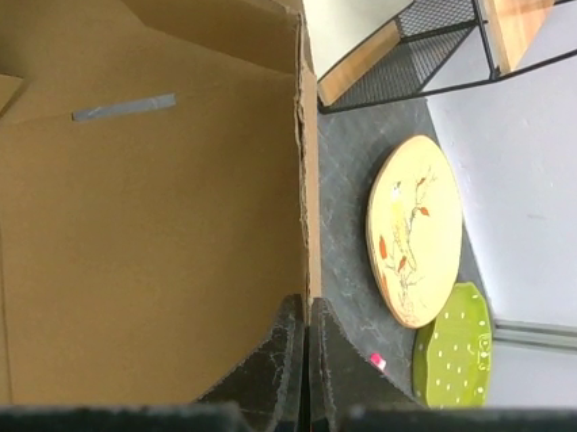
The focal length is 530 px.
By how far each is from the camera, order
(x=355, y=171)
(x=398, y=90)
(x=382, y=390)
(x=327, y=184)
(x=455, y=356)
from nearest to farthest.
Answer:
(x=382, y=390), (x=398, y=90), (x=327, y=184), (x=355, y=171), (x=455, y=356)

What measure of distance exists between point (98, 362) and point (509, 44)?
1.065 feet

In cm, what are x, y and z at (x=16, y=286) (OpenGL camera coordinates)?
(-13.5, -3.5, -26.7)

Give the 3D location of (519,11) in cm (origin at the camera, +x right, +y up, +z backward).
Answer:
(16.7, 14.8, -37.7)

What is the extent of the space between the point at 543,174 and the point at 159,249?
556mm

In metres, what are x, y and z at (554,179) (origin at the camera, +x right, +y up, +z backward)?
(0.325, 0.045, -0.630)

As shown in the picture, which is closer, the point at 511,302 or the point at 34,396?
the point at 34,396

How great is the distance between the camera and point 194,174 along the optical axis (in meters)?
0.209

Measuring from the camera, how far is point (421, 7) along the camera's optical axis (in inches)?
20.62

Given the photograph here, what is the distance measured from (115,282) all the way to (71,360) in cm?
5.1

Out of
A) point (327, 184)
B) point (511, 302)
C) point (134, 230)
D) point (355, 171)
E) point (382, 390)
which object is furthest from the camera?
point (511, 302)

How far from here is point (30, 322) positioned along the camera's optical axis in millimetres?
263

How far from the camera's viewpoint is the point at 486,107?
625mm

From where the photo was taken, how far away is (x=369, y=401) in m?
0.076

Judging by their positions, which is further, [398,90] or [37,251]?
[398,90]

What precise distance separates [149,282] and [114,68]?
0.291 ft

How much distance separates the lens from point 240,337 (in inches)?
8.01

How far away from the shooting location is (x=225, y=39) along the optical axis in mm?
180

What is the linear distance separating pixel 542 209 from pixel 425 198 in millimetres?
183

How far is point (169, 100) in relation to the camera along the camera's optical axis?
21.0 cm

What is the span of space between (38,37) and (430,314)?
46.2cm

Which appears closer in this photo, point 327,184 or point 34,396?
point 34,396

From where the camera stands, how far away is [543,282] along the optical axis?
73.0cm
